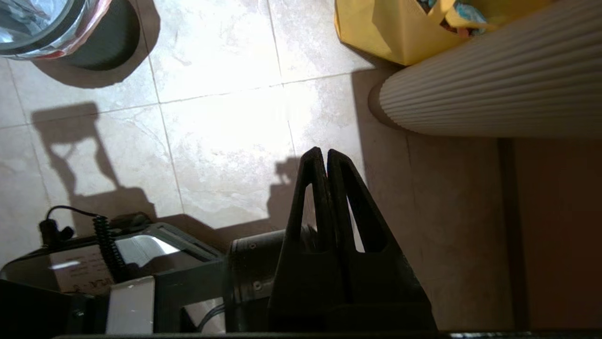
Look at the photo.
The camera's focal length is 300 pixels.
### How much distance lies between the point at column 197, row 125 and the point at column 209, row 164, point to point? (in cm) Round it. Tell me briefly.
I'd say 10 cm.

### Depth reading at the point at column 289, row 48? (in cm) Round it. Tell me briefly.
75 cm from the camera.

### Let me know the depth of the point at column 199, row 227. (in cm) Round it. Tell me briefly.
Roughly 78 cm from the viewpoint.

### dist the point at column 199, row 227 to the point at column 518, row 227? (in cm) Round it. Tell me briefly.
88 cm

